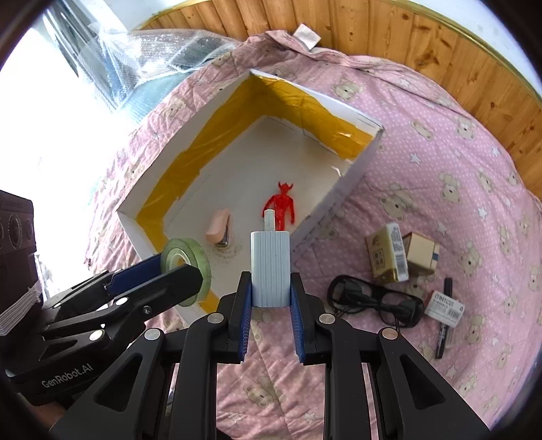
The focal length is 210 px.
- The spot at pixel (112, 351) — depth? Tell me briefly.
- 5.4 centimeters or so.
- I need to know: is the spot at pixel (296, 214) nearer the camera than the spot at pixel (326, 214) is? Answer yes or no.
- No.
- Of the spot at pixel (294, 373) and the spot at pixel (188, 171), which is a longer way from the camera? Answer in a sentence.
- That's the spot at pixel (188, 171).
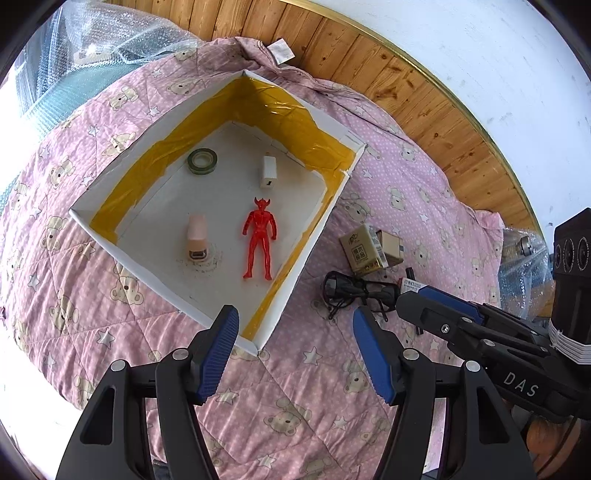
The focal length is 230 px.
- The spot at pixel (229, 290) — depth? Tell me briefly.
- 28.3 centimeters or so.
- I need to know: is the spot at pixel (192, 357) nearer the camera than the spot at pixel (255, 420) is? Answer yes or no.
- Yes.
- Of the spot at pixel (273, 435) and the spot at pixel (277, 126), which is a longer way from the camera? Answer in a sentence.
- That's the spot at pixel (277, 126).
